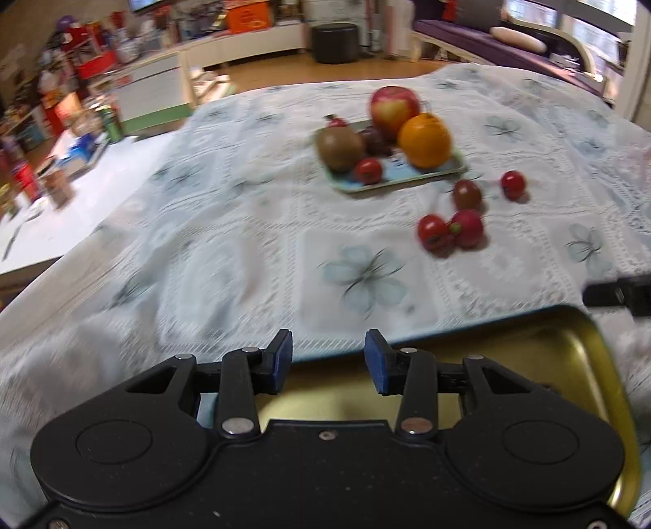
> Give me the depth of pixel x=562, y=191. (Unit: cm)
Roughly 31.0 cm
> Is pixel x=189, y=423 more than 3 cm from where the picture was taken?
Yes
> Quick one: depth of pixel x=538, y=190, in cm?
Roughly 31.4 cm
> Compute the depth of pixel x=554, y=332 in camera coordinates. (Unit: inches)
Roughly 8.2 in
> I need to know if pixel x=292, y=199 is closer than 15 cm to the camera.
No
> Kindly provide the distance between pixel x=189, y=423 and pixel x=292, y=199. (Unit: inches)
Roughly 11.3 in
